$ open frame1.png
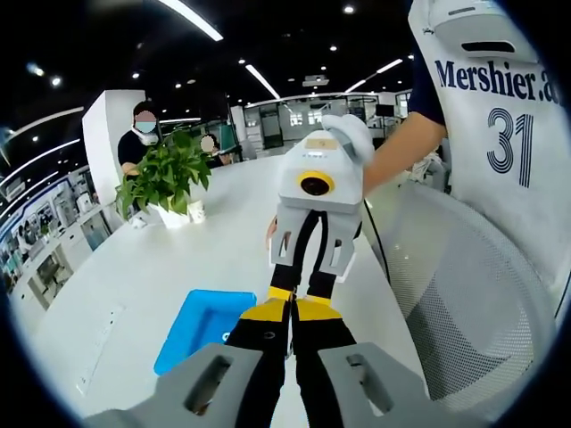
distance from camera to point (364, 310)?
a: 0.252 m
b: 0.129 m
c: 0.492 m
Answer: a
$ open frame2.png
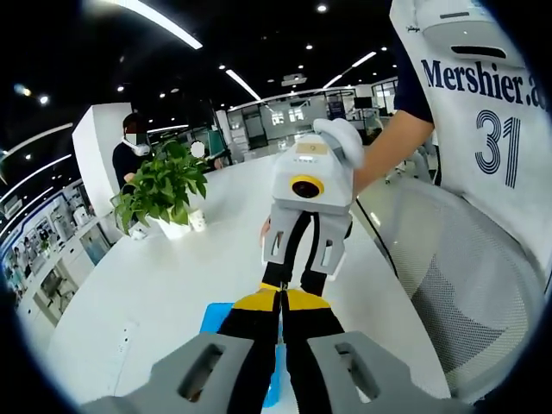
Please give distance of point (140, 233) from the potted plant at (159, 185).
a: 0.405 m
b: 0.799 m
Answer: a
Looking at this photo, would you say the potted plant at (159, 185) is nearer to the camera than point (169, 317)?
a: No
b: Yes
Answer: a
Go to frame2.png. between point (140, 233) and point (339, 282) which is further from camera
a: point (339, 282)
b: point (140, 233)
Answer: b
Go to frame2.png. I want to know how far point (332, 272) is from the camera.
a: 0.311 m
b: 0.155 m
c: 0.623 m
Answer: b
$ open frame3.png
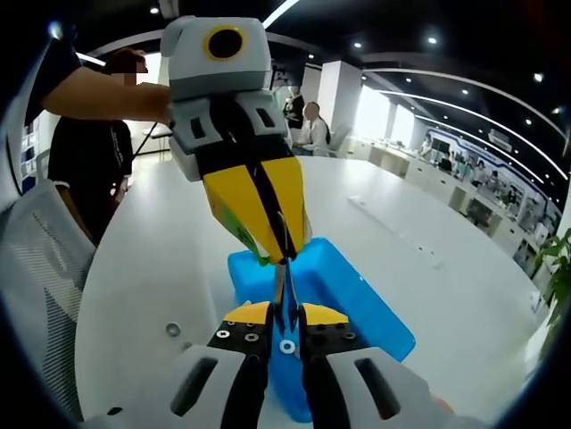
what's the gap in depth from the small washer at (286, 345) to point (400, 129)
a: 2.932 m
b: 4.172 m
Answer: b
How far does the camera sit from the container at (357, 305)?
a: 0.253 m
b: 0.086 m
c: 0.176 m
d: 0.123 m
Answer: c
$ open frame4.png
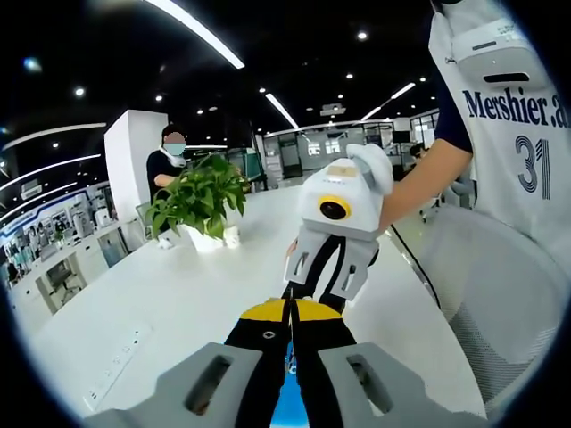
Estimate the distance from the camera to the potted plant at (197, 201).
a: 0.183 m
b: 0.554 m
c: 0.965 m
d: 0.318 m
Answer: b
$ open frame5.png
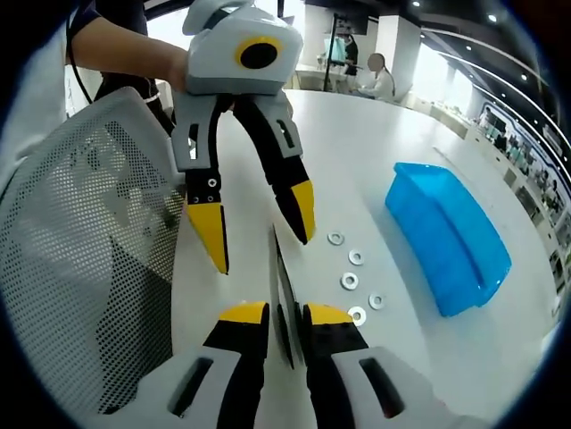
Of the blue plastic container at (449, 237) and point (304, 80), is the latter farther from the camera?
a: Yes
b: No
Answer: a
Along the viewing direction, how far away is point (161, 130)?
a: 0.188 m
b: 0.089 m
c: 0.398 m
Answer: a
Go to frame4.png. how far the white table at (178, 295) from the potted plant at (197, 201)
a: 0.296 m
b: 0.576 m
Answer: a
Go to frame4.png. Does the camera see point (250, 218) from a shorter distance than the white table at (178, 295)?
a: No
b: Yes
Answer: a
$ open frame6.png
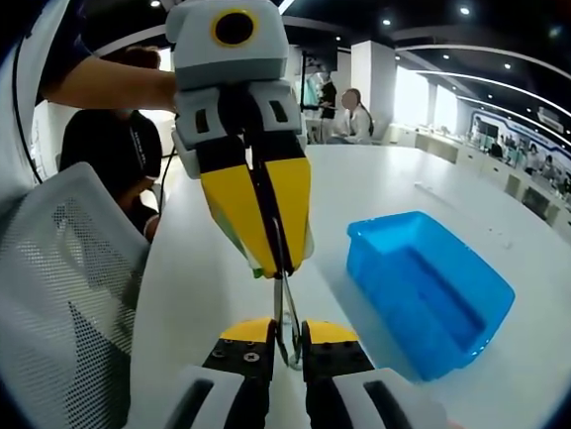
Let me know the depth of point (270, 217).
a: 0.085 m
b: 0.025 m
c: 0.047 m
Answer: a
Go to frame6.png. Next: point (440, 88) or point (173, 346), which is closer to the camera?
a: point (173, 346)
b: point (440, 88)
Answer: a
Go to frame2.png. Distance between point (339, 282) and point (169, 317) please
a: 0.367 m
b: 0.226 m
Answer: a
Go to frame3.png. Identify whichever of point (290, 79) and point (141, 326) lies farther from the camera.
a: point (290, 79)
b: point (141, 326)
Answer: a
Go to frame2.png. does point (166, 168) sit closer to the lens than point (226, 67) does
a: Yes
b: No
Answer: a
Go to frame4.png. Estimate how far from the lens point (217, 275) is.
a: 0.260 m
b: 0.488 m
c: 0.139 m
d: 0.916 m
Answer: b
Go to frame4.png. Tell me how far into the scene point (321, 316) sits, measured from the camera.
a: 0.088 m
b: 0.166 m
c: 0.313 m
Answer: a
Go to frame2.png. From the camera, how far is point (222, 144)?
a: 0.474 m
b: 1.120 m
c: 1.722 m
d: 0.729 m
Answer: c
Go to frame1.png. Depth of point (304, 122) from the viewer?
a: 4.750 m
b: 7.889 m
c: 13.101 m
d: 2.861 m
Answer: a
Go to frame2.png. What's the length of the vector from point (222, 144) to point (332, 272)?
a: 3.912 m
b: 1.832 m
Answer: b
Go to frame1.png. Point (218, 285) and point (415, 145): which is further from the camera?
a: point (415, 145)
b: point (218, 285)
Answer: b
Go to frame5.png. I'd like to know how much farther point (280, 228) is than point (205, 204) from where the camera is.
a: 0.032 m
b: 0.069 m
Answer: b
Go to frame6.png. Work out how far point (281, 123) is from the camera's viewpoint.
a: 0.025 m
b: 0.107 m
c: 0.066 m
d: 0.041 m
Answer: b
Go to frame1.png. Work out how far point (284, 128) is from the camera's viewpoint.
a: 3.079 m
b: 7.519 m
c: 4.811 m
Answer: c
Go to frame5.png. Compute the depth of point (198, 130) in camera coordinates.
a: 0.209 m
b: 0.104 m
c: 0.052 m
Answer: b
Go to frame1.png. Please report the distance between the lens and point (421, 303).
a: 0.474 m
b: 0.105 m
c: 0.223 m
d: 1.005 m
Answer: c
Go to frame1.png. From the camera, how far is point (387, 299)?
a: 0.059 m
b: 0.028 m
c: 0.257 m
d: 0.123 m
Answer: c
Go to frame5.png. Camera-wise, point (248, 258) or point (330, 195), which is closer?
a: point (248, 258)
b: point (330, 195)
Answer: a
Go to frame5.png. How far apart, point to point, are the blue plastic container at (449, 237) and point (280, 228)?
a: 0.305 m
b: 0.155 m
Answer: b
